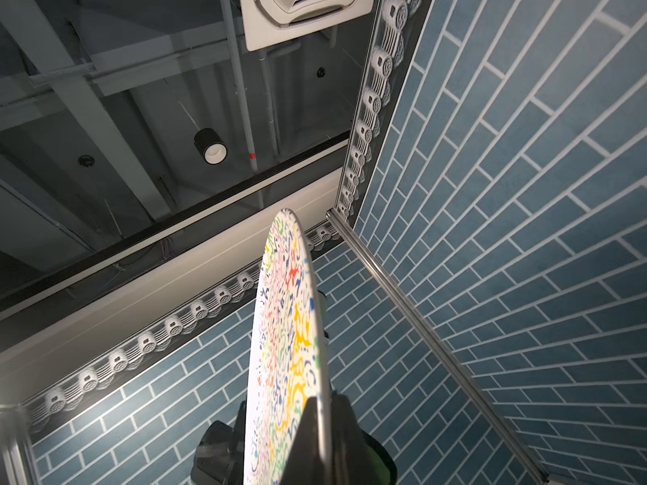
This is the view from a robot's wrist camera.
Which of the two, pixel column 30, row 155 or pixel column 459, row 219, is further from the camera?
pixel column 30, row 155
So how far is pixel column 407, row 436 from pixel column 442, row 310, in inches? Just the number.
13
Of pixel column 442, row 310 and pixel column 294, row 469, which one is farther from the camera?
pixel column 442, row 310
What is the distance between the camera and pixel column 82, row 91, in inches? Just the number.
51
